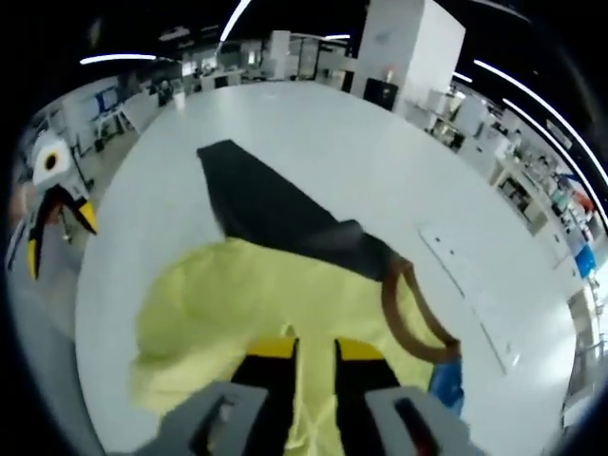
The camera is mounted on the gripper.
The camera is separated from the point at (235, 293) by 192 millimeters.
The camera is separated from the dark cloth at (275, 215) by 268 millimeters.
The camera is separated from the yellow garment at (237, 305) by 185 millimeters.
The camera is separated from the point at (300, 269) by 221 millimeters.
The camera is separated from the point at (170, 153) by 358 millimeters.
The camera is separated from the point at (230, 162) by 339 millimeters.
